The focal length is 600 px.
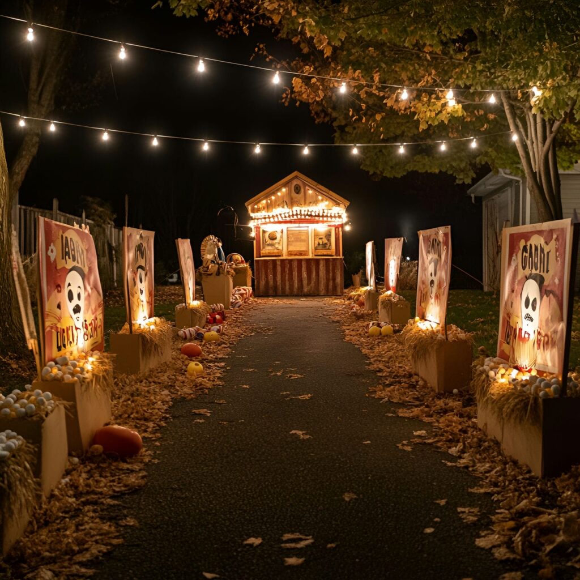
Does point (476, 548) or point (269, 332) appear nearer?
point (476, 548)

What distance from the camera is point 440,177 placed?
36844mm

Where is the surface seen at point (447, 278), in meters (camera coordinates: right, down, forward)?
(1.89, -0.13, 7.20)

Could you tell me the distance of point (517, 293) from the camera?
5270 millimetres

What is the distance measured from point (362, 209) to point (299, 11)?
3119 centimetres

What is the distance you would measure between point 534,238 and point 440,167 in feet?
51.3

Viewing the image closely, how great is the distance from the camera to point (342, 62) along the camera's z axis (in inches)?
545

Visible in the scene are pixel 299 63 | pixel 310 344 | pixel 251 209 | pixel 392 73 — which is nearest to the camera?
pixel 310 344

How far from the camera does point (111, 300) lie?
1681 cm

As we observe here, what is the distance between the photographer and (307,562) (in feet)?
10.1

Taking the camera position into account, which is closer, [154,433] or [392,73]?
[154,433]

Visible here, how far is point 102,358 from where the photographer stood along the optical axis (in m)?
5.50

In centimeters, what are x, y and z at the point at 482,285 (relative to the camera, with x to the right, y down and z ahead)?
(760, -17, 2369)

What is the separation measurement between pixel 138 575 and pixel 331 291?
1823 cm

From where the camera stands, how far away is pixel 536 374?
4.79 metres

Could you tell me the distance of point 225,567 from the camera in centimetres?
305

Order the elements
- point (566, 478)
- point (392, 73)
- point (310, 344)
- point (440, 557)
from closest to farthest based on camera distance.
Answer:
point (440, 557)
point (566, 478)
point (310, 344)
point (392, 73)

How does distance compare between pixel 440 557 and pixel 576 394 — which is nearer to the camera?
pixel 440 557

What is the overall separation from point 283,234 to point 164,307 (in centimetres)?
666

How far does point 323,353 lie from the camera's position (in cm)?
941

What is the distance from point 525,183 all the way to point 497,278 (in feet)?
12.1

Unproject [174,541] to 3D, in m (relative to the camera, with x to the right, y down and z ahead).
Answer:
(-0.64, 1.40, 3.34)

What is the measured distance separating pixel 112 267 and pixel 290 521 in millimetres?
17367
